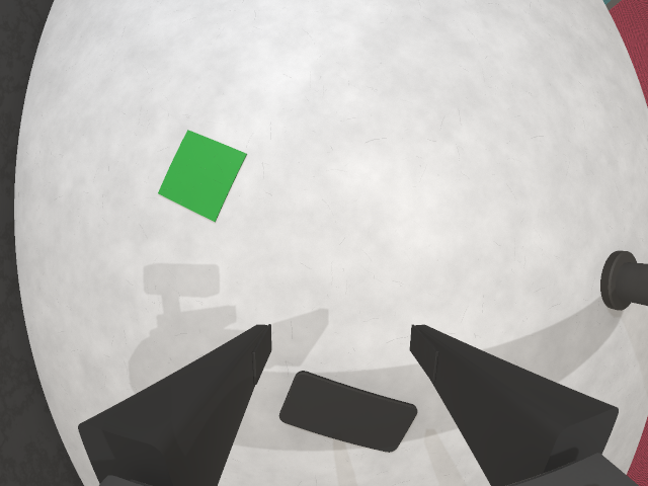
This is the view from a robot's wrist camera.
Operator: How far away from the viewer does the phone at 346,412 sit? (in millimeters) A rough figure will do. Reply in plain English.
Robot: About 329 mm.
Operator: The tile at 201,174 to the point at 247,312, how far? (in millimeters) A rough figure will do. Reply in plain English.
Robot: 164 mm or so.
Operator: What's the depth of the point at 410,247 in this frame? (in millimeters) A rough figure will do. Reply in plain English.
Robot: Close to 335 mm.
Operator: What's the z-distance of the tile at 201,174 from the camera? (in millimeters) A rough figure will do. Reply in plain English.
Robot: About 334 mm from the camera.
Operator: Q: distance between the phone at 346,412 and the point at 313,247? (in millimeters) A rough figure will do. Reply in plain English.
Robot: It comes to 197 mm.
